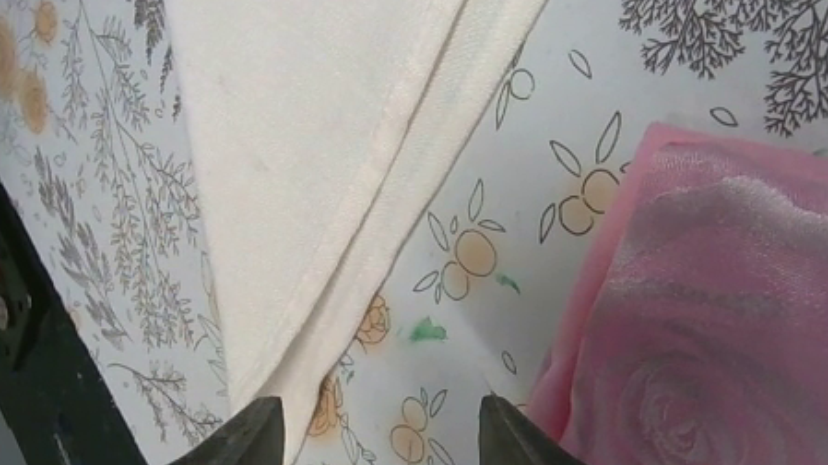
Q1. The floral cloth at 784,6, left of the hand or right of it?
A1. right

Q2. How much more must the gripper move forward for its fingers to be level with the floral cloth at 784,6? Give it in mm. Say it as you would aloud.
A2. forty-four millimetres

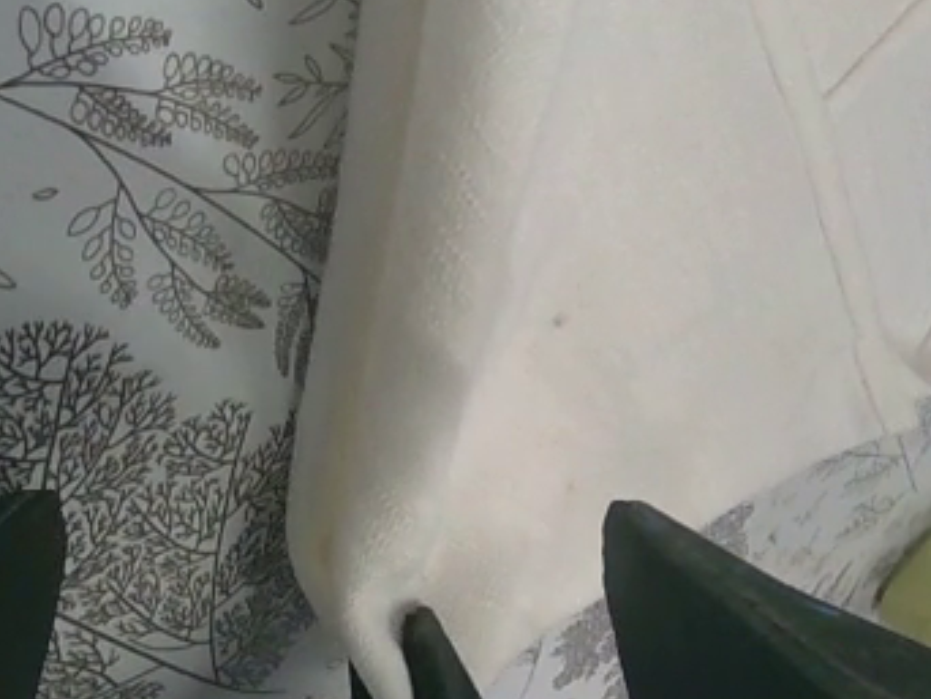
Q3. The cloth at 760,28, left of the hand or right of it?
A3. right

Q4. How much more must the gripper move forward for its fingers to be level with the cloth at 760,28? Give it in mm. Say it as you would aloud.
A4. ninety-six millimetres

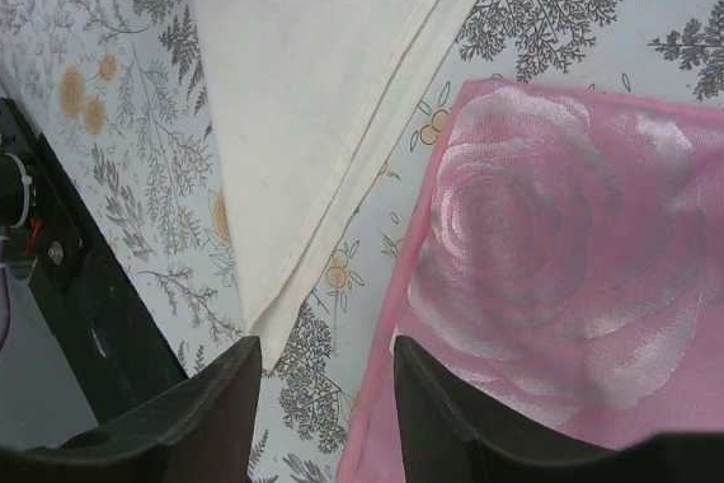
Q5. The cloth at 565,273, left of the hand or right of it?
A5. right

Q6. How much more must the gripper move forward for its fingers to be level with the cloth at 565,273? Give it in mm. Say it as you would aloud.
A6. forty-one millimetres

